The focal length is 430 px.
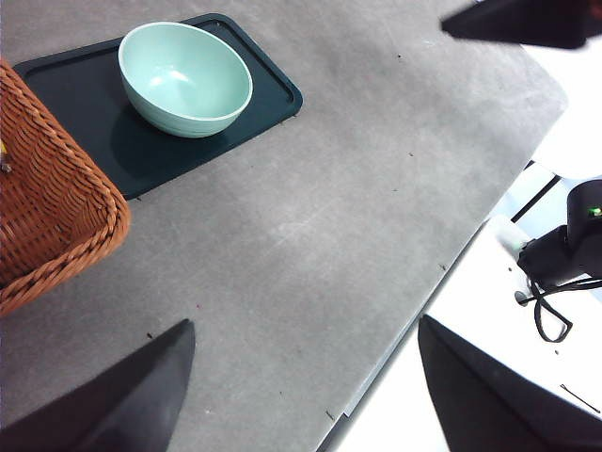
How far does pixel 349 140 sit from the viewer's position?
53.3cm

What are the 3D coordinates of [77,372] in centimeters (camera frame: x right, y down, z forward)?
(-16.2, 10.2, 30.1)

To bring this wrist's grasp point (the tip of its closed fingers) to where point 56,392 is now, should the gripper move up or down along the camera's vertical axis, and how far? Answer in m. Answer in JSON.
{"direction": "down", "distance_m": 0.083}

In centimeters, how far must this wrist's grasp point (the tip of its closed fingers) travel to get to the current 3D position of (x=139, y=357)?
4.7

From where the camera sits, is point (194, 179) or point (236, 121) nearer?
point (194, 179)

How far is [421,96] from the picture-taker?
2.116 feet

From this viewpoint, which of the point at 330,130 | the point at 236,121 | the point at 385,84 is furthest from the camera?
the point at 385,84

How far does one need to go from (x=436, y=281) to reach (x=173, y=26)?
1.256ft

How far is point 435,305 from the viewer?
0.461 meters

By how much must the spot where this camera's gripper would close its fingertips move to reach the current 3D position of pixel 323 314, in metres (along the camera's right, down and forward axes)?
(0.013, 0.053, 0.278)

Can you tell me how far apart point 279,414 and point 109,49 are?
395mm

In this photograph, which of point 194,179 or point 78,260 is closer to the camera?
point 78,260

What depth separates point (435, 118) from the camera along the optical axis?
633 mm

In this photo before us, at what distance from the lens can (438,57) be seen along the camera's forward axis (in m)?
0.721

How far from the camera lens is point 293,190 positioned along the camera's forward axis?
0.458 m

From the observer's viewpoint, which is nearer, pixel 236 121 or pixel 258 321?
pixel 258 321

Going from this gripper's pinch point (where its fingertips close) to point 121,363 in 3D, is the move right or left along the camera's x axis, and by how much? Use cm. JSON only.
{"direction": "left", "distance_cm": 4.2}

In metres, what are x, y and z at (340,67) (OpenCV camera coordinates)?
(0.046, -0.223, 0.598)

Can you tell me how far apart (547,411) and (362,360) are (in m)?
0.334

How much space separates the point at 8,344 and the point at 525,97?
835 millimetres

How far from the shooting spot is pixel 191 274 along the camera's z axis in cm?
36.8

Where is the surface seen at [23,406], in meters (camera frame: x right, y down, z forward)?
(-0.186, 0.118, 0.280)

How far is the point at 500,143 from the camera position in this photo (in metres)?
0.672

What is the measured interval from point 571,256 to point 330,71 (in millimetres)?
375

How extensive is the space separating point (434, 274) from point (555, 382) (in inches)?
6.94

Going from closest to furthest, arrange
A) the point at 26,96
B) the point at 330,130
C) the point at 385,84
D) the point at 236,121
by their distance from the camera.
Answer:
the point at 26,96 < the point at 236,121 < the point at 330,130 < the point at 385,84

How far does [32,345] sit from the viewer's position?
0.299m
